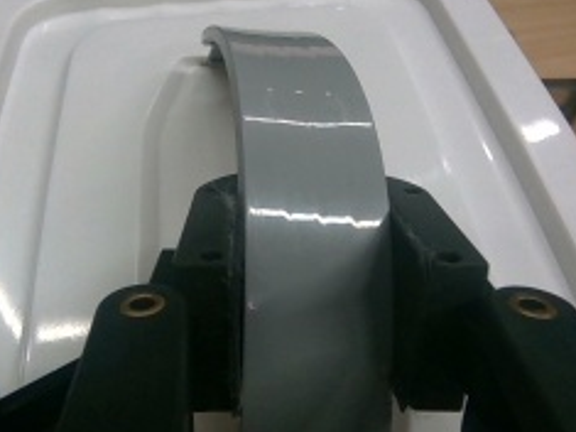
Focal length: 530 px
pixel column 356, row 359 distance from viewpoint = 8.6 cm
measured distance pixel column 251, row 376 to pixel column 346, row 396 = 1.6 cm
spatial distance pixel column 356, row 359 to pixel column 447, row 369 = 1.4 cm
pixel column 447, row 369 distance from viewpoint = 8.2 cm
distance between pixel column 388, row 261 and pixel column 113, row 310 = 4.4 cm
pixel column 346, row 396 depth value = 8.6 cm
